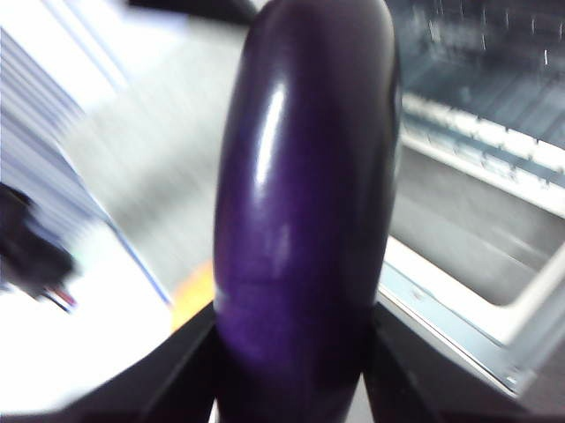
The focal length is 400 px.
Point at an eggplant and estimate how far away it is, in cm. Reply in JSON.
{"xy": [305, 200], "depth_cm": 7.3}
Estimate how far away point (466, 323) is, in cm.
30.6
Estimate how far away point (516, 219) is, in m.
0.340
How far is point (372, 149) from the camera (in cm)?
7.5
